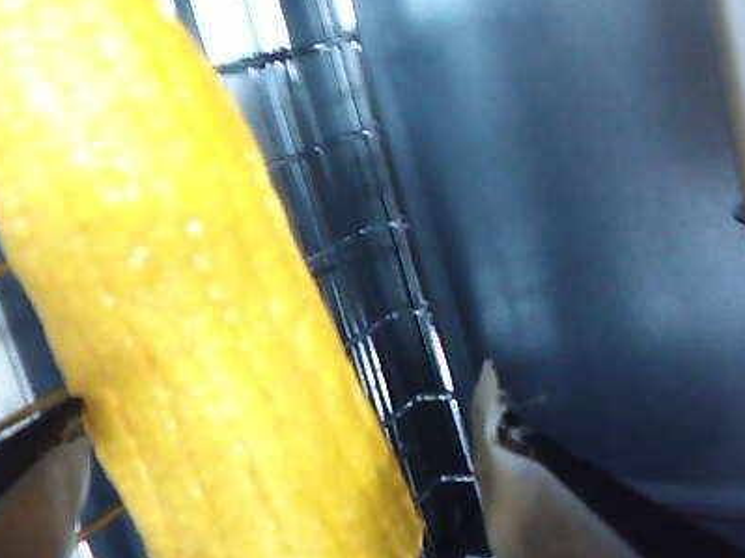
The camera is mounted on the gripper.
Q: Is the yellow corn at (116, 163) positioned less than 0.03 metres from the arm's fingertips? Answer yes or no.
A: no
